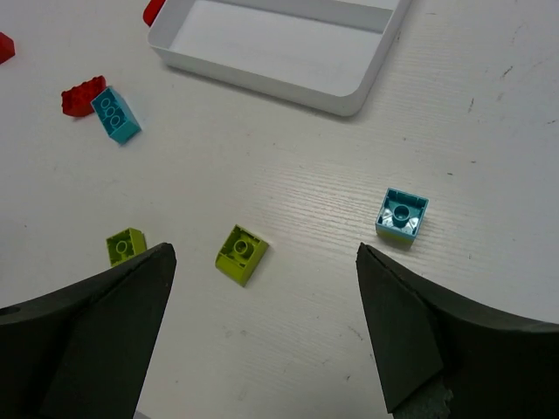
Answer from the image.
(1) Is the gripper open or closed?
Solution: Open
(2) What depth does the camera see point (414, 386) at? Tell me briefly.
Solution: Point (414, 386) sits about 8.9 centimetres away.
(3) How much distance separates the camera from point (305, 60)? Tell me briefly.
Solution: Somewhere near 36.8 centimetres.
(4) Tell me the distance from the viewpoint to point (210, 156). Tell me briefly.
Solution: Approximately 37.5 centimetres.
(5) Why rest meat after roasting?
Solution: Resting lets the juices settle so that less runs out when the meat is cut.
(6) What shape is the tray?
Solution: It looks rectangular with rounded corners.
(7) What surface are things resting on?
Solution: A pale, scuffed tabletop
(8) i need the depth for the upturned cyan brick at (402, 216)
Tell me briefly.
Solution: That's 27.5 centimetres.
